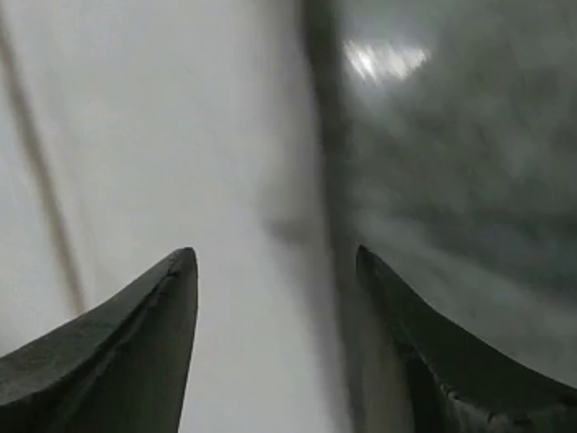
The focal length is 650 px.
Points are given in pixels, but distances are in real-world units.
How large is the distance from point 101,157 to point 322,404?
0.355 feet

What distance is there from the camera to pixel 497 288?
158 mm

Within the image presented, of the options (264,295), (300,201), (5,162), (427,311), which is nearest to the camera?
(427,311)

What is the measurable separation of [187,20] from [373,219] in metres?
0.071

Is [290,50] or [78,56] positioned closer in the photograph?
[290,50]

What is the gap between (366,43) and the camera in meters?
0.146

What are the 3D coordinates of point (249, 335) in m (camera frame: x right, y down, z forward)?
(-0.013, 0.039, 0.217)

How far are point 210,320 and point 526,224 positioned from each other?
0.385 ft

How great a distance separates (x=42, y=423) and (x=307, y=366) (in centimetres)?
15.1

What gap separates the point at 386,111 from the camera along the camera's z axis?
0.152m

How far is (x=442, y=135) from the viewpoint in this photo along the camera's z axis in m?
0.147

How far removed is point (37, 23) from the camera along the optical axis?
0.646ft

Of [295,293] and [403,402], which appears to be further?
[295,293]

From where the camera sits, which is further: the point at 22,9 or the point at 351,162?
the point at 22,9

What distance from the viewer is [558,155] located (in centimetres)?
13.5

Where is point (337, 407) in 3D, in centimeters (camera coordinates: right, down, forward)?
(1.6, 6.1, 21.1)

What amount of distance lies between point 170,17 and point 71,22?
0.039 m

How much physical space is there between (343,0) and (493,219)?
2.40 inches

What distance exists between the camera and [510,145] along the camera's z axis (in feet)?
0.459

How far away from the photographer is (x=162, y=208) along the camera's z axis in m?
0.211

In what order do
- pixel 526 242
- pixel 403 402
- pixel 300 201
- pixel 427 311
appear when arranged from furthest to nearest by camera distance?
1. pixel 300 201
2. pixel 526 242
3. pixel 427 311
4. pixel 403 402

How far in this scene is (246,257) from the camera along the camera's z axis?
0.200 metres

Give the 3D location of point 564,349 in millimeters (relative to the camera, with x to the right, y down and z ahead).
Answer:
(66, 32, 156)
